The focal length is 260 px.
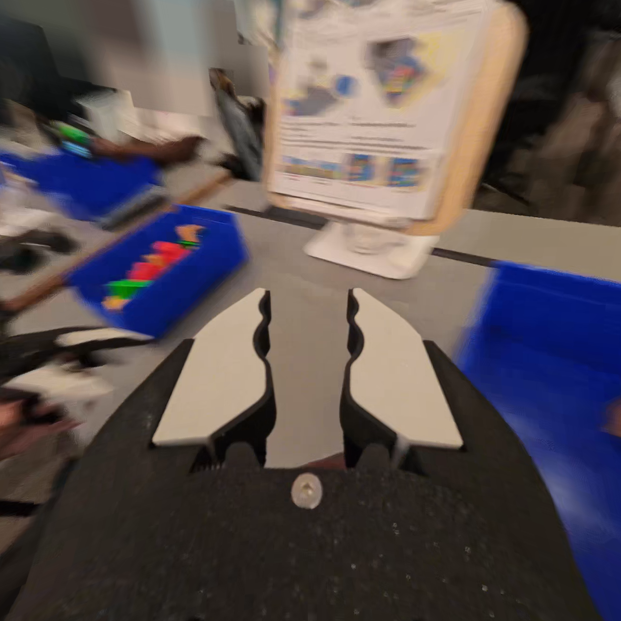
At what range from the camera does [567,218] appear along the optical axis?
60.10 inches

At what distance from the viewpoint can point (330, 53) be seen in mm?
363

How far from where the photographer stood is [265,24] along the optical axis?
8.228 ft

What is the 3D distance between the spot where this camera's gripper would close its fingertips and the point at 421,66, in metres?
0.35

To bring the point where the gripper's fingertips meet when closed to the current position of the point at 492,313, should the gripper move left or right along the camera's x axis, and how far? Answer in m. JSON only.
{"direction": "right", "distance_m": 0.245}

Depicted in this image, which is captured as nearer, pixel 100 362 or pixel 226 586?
pixel 226 586

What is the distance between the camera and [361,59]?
13.46 inches

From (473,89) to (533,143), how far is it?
1.56 metres

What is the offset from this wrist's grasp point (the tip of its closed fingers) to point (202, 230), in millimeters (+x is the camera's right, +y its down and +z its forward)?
(-251, -179, 467)

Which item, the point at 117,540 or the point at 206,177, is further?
the point at 206,177

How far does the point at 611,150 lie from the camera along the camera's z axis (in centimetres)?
187.0

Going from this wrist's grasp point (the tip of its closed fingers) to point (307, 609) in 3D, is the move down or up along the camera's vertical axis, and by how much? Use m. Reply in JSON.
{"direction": "down", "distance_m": 0.052}

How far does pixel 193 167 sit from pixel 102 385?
1.05m

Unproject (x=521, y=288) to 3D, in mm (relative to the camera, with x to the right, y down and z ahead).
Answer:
(253, -27, 312)

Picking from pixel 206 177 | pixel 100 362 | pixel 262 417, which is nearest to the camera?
pixel 262 417

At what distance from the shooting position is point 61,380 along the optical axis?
0.26 metres

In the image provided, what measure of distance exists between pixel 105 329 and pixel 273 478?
37.8 centimetres

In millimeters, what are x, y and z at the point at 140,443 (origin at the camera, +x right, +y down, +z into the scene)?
(-39, 31, 60)

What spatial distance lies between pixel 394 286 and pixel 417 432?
1.374 feet

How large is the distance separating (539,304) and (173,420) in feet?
1.30

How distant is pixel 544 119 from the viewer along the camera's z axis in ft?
4.17

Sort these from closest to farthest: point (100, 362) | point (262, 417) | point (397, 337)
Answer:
point (262, 417) < point (397, 337) < point (100, 362)

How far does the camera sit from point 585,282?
27.1 cm

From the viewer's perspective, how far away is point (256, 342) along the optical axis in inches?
3.60

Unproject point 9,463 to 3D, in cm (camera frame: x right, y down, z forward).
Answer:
(-133.1, 67.5, 115.3)

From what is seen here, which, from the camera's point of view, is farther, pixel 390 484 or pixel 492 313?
pixel 492 313

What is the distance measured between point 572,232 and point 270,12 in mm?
3512
